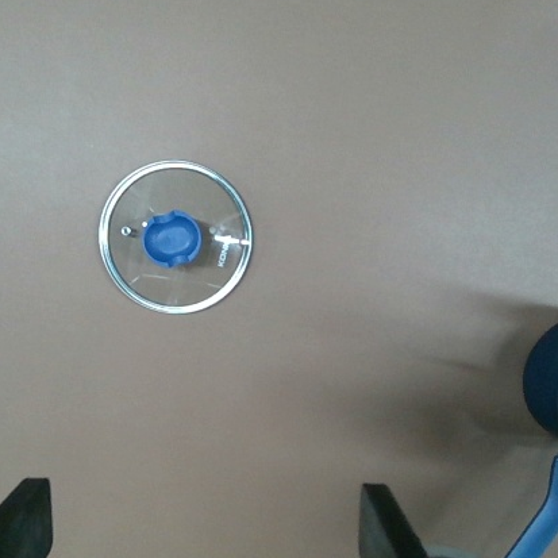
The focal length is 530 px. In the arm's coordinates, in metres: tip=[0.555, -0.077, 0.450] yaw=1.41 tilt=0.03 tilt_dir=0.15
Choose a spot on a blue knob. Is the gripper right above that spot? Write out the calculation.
Blue knob: at (173, 234)
Spot straight below the gripper: (227, 323)
Error right in the image ≈ -0.054 m
Error up in the image ≈ 0.103 m
Image right, in the arm's axes = (cos(yaw), sin(yaw)) = (cos(1.41), sin(1.41)) = (0.160, 0.987)
Image up, in the arm's axes = (-sin(yaw), cos(yaw)) = (-0.987, 0.160)
Move = error right · image right + error up · image up = -0.054 · (0.160, 0.987) + 0.103 · (-0.987, 0.160) = (-0.110, -0.037) m
New position = tip + move = (0.555, -0.077) + (-0.110, -0.037) = (0.445, -0.114) m
Distance to move = √((-0.110)² + (-0.037)²) = 0.116 m
Lined up (within 0.02 m)? 0.116 ≥ 0.02, so no
